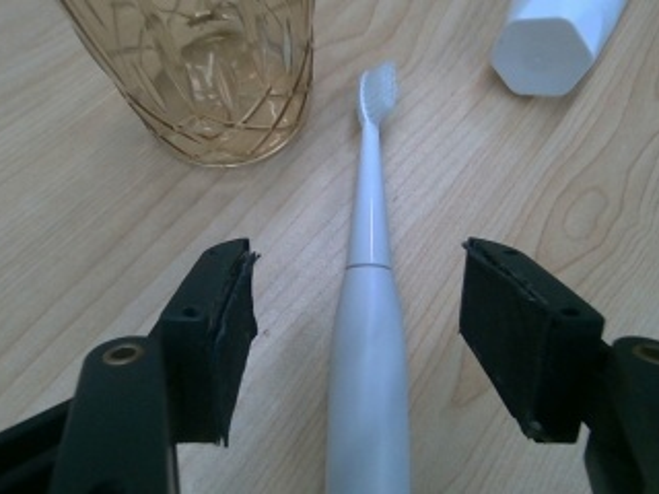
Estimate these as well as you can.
Give me the depth of pixel (406, 157).
18.0 centimeters
Give me the depth of pixel (460, 272).
16.6 centimeters
Which of pixel (359, 231) or pixel (122, 128) is the shorter distance from the camera?
Pixel (359, 231)
camera to pixel (31, 93) distance pls
18.7 centimeters
At what distance from the camera does pixel (645, 274) appear?
16.7 centimeters
Using depth, how far is pixel (645, 274) from pixel (406, 157)?
9.7 centimeters
